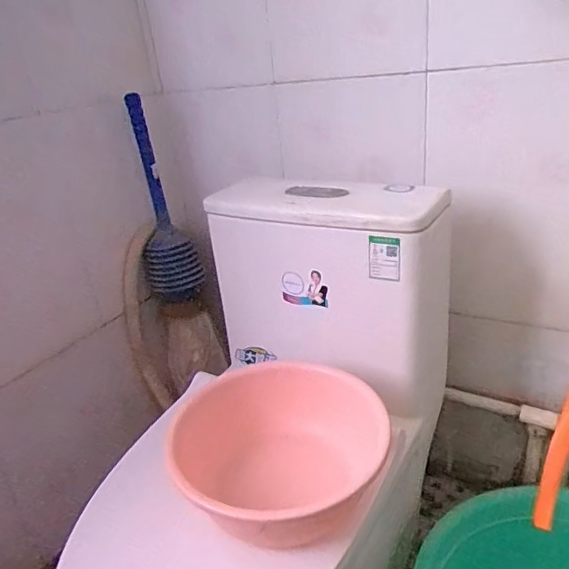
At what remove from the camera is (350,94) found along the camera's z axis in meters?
0.931

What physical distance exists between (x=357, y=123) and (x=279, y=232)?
0.327 meters

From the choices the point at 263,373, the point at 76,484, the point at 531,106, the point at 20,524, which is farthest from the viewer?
the point at 76,484

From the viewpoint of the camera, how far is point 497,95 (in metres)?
0.822

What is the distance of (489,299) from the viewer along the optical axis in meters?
0.953

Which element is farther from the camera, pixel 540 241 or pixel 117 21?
pixel 117 21

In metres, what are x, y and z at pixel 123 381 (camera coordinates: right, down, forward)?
(-0.424, 0.257, 1.296)

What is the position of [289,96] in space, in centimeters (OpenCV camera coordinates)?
(1.0, -37.7, 98.6)

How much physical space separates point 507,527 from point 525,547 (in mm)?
36

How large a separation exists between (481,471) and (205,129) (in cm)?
99.0

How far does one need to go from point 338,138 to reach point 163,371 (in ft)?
2.351

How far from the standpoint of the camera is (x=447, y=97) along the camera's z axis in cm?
83.7

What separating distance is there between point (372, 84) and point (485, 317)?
0.494 metres

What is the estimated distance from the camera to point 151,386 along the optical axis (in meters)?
1.256

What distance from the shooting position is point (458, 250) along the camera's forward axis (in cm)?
93.6

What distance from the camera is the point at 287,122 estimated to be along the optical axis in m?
1.010

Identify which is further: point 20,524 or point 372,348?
point 20,524

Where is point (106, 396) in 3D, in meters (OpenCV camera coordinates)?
(-0.462, 0.290, 1.274)

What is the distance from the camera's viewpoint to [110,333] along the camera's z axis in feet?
3.985

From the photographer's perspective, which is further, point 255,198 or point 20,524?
point 20,524

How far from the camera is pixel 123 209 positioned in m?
1.147

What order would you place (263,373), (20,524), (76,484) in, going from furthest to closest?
(76,484)
(20,524)
(263,373)

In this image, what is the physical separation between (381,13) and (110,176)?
24.94 inches
